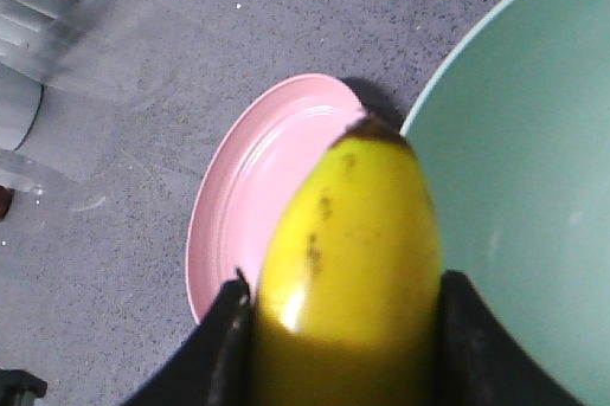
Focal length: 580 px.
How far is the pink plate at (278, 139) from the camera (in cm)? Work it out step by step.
Real size ≈ 18.7 cm
Edge pixels: (188, 292), (325, 76)
Size in the image = sqrt((325 - 188)^2 + (292 - 76)^2) = 256 px
Distance = focal length * real size / size in the image = 580 * 18.7 / 256 = 42.4 cm
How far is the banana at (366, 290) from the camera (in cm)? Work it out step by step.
Real size ≈ 3.1 cm
Edge pixels: (259, 281), (437, 297)
Size in the image = sqrt((437 - 259)^2 + (297 - 281)^2) = 179 px
Distance = focal length * real size / size in the image = 580 * 3.1 / 179 = 10.0 cm
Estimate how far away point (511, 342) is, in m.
0.09
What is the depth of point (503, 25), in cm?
21.4
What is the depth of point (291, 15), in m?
0.52
